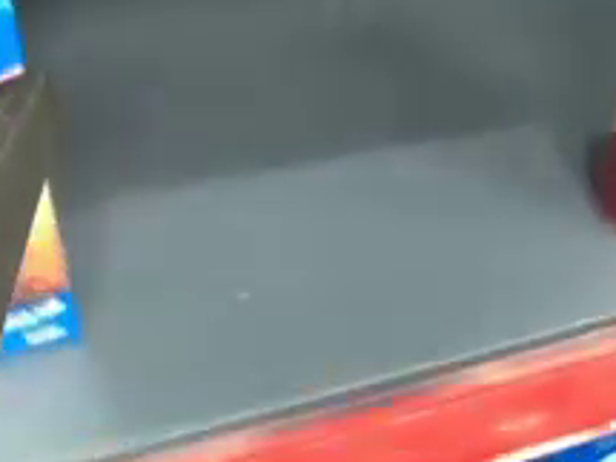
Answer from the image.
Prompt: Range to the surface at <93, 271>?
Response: Around 36.7 cm.

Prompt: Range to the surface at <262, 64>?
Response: Around 46.3 cm.

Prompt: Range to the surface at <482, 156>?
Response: Around 42.7 cm.

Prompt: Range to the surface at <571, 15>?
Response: Around 51.3 cm.

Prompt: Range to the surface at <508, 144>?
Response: Around 43.4 cm.

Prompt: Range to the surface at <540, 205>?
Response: Around 40.7 cm.

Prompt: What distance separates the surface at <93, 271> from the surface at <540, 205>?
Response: About 18.7 cm apart.

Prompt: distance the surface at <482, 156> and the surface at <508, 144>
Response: Around 1.6 cm, point to point.

